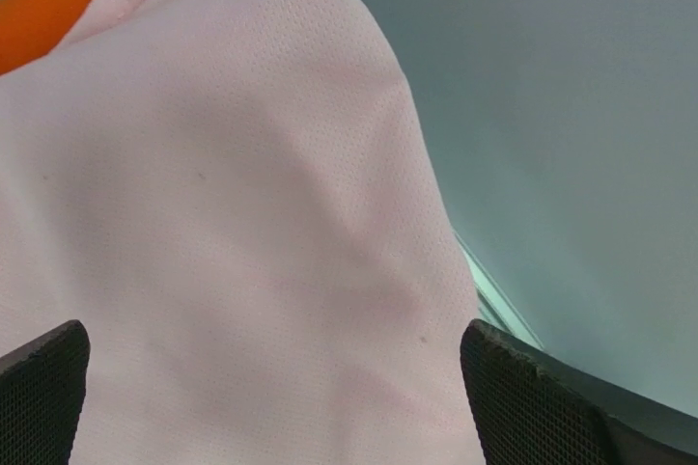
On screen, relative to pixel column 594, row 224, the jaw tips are lower.
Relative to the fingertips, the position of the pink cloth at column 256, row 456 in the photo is lower.
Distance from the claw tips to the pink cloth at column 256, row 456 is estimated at 8.2 cm.
